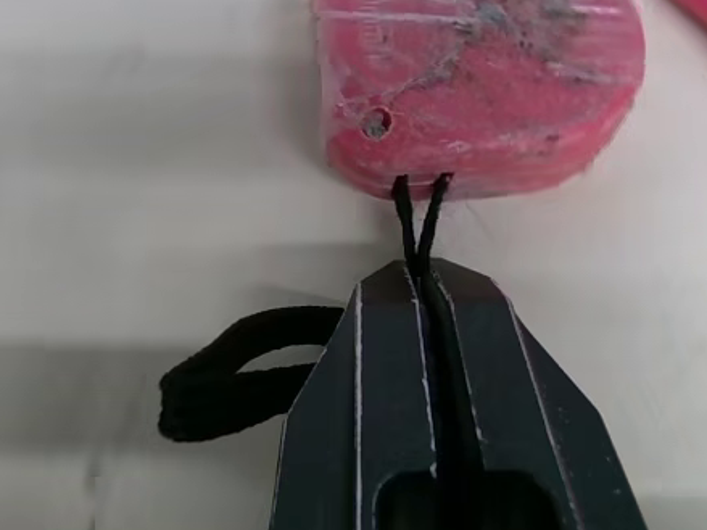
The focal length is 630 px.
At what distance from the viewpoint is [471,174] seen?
0.346 ft

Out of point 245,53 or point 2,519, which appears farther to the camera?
point 245,53

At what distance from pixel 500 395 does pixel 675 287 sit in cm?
5.9

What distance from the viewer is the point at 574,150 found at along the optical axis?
10.6cm

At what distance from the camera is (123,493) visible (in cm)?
9.1

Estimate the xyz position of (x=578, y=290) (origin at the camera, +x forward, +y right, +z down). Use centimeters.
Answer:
(10.5, 3.7, 0.4)

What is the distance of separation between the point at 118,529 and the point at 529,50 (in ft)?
0.327

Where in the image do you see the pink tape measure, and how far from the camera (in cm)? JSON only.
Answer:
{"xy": [482, 52], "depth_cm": 10.8}

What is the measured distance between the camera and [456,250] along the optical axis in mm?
106

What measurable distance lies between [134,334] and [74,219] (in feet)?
0.079

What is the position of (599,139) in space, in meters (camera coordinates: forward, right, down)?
(0.107, 0.042, -0.022)

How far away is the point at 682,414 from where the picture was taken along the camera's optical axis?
98 millimetres

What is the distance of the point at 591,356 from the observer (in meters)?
0.101

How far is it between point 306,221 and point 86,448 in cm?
4.9

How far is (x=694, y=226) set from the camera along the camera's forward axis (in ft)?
0.363

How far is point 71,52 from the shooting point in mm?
123

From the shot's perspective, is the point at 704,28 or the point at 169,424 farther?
the point at 704,28

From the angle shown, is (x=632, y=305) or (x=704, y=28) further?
(x=704, y=28)
